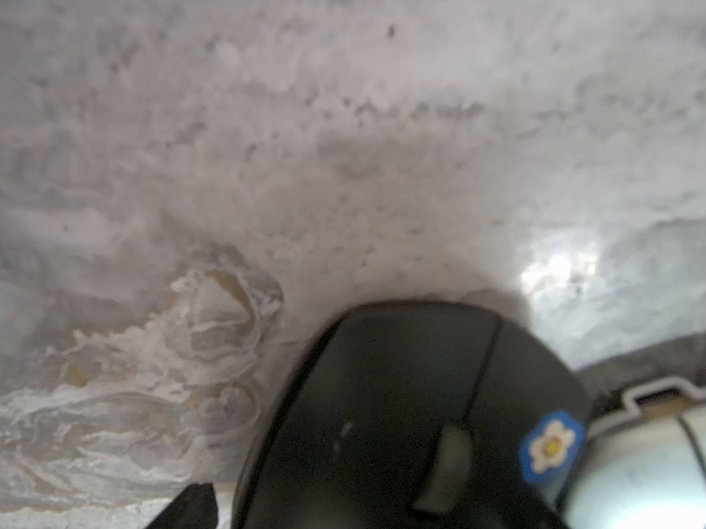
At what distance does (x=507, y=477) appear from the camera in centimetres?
6.8

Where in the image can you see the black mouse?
(395, 434)

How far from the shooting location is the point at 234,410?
0.08 meters

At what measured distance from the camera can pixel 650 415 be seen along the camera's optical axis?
71mm

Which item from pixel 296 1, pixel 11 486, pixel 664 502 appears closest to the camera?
pixel 296 1

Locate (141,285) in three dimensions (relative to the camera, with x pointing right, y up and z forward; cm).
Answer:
(-4.0, -0.4, 6.8)

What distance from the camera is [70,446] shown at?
3.58 inches

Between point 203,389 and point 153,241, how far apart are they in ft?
0.11

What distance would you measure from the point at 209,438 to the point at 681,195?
106mm

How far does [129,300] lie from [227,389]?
0.03m

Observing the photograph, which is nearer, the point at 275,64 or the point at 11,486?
the point at 275,64

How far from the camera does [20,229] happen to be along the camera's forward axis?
0.06 metres

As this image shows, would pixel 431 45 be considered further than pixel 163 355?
No

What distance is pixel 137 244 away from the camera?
0.07 m

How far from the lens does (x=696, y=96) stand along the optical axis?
5.3cm

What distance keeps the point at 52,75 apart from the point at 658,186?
92 millimetres

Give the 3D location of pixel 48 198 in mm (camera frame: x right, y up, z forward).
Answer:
(-51, 10, 61)

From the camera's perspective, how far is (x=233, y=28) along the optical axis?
0.166 ft
